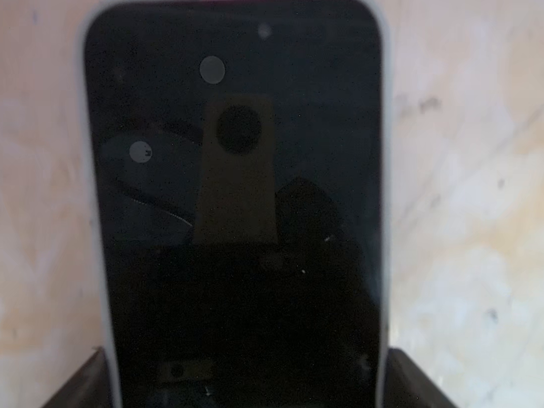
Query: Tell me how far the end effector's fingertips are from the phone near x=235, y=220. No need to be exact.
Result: The separation between the fingertips and the phone near x=235, y=220 measures 4 cm.
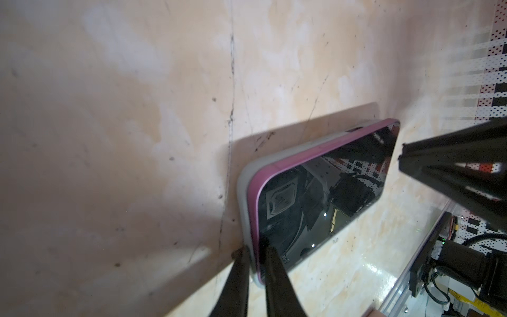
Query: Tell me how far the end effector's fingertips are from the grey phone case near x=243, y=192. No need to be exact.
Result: The separation between the fingertips and the grey phone case near x=243, y=192 measures 4 cm.
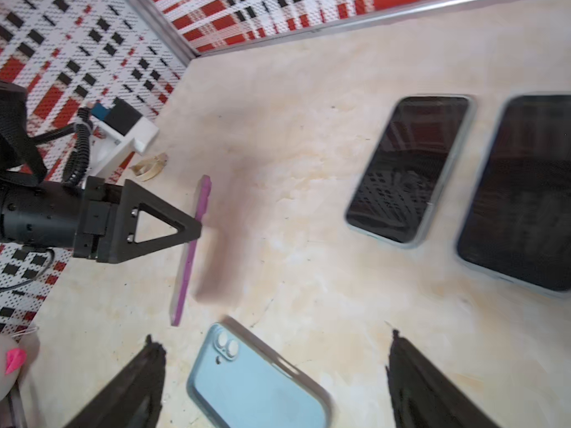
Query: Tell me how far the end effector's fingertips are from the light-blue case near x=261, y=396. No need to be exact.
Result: The separation between the fingertips and the light-blue case near x=261, y=396 measures 20 cm.
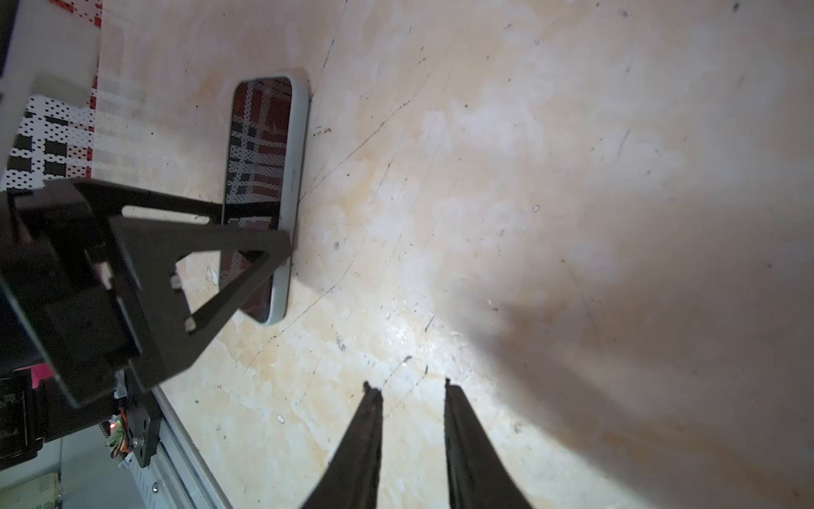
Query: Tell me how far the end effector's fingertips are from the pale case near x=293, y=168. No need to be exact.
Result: The separation between the fingertips and the pale case near x=293, y=168 measures 15 cm.
